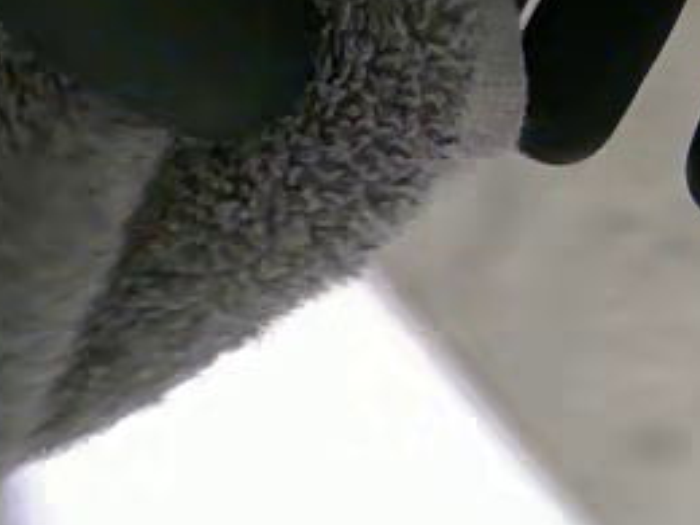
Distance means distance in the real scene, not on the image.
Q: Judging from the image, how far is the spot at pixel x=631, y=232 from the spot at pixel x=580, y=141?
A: 21.0 inches
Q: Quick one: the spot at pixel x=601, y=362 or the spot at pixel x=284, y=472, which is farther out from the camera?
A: the spot at pixel x=601, y=362
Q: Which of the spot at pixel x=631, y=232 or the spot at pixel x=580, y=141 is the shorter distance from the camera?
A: the spot at pixel x=580, y=141
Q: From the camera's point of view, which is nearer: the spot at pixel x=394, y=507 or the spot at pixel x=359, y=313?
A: the spot at pixel x=394, y=507
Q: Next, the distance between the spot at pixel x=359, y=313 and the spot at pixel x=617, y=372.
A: 6.6 inches
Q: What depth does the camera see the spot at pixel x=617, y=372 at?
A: 26.2 inches
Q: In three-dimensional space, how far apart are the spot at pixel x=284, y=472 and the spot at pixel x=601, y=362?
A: 10.4 inches
